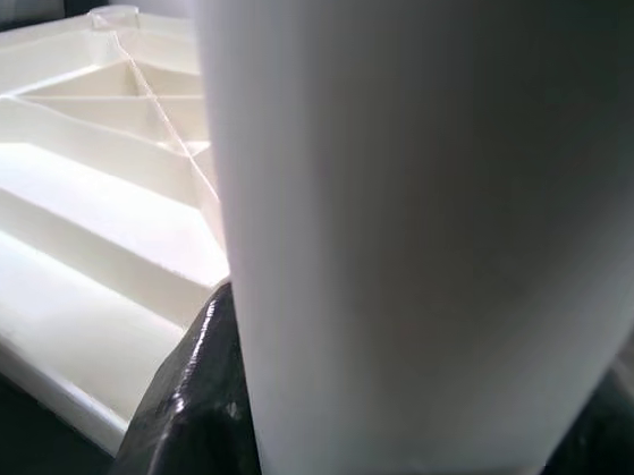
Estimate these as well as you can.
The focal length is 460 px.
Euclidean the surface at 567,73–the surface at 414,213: 0.019 m
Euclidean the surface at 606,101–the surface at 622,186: 0.010 m
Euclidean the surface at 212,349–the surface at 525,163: 0.045 m
